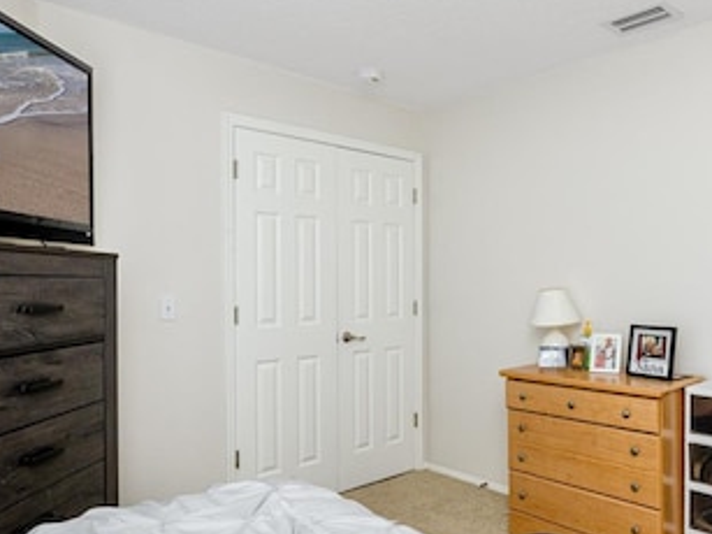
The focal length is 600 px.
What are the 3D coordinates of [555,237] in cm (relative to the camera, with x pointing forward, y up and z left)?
(339, 15, -113)

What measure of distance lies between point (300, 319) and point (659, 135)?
211cm

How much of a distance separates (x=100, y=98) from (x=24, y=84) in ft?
1.96

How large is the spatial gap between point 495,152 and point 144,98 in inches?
78.4

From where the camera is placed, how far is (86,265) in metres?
2.18

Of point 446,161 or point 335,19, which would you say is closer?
point 335,19

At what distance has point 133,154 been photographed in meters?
2.94

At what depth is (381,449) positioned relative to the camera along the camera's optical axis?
385 cm

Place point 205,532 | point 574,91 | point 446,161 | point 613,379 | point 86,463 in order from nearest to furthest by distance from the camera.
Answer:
1. point 205,532
2. point 86,463
3. point 613,379
4. point 574,91
5. point 446,161

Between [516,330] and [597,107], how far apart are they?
1303 millimetres

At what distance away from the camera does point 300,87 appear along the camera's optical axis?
3620 millimetres

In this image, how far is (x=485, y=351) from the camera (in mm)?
3750

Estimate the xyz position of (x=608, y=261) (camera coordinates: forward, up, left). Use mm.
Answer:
(3126, 20, -1334)

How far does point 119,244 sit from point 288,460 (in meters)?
1.50

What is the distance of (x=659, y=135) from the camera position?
296 centimetres

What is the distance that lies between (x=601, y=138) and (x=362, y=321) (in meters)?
1.72

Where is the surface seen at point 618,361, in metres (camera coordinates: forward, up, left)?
(2.92, -0.48, -1.31)

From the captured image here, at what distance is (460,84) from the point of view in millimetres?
3708

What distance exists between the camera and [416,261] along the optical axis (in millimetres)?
4119

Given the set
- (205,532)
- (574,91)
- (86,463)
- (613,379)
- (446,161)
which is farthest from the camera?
(446,161)

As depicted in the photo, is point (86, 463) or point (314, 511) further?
point (86, 463)

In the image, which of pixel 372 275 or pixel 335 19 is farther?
pixel 372 275

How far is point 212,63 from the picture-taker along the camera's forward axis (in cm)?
327
